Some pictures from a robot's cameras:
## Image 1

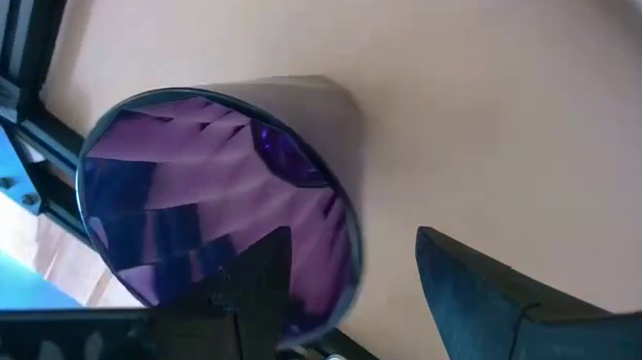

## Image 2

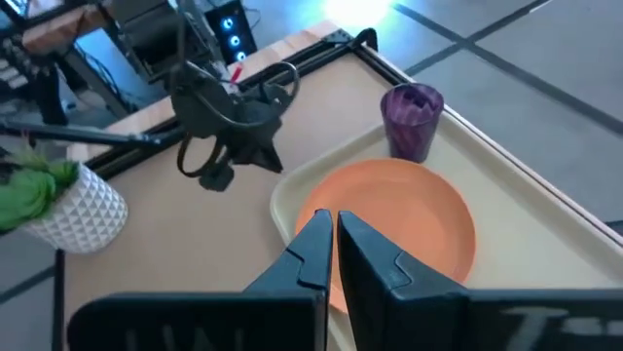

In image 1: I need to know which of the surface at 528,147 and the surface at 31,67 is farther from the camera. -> The surface at 31,67
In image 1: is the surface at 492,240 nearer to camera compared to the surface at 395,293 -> Yes
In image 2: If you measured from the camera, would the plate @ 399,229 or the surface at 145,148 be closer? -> The plate @ 399,229
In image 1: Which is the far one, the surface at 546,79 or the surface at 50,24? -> The surface at 50,24
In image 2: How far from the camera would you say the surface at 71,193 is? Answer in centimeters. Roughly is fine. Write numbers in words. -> Fifty-one centimetres
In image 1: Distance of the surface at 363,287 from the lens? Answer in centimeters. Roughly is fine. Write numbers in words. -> Twenty-six centimetres
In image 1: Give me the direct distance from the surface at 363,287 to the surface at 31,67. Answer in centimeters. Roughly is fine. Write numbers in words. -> Thirty centimetres
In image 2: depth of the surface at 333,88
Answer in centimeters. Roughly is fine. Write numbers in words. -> Seventy centimetres
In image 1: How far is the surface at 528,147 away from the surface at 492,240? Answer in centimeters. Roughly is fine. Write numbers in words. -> Seven centimetres
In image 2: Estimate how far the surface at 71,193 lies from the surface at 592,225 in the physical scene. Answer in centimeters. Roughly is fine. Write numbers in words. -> Seventy-seven centimetres
